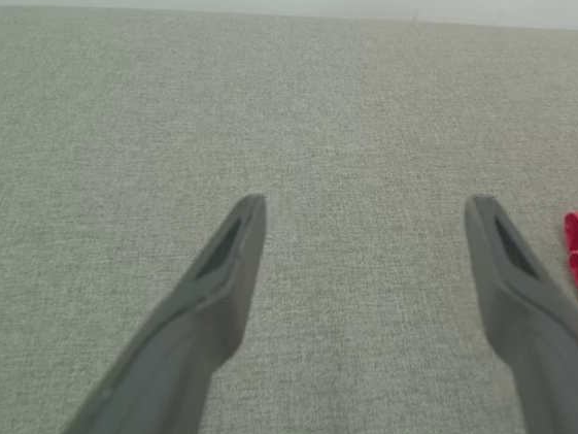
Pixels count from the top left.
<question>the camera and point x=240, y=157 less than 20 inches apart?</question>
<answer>yes</answer>
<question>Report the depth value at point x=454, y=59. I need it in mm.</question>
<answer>roughly 361 millimetres</answer>
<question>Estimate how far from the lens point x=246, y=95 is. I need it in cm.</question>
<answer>roughly 31.4 centimetres</answer>
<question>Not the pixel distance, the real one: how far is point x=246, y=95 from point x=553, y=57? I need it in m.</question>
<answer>roughly 0.255 metres</answer>
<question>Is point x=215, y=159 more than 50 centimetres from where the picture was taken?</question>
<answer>no</answer>
